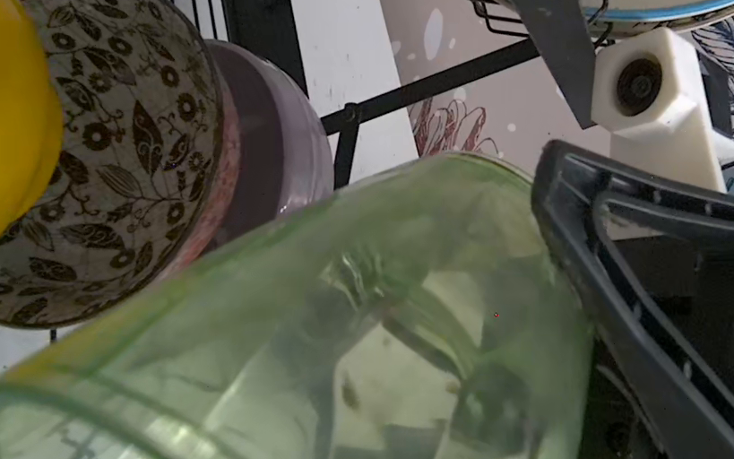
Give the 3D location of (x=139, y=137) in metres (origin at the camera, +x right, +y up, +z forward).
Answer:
(-0.094, 0.038, 0.286)

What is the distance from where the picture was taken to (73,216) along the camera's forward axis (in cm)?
28.1

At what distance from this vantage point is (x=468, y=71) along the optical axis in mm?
338

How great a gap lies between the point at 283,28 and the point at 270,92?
0.520 ft

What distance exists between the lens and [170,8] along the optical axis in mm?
233

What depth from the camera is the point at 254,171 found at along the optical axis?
257 millimetres

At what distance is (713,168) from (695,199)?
7.1 cm

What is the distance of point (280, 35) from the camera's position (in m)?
0.407

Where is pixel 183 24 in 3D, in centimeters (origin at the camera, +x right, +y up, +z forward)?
(-6.4, 7.0, 23.3)

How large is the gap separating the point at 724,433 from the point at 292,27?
35.5 cm

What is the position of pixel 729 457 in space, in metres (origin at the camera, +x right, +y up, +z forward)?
(0.072, -0.043, 0.112)

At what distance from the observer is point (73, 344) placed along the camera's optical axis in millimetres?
84

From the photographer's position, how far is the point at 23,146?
0.584 feet

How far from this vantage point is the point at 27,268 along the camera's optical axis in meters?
0.264

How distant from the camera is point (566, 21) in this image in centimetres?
17.0
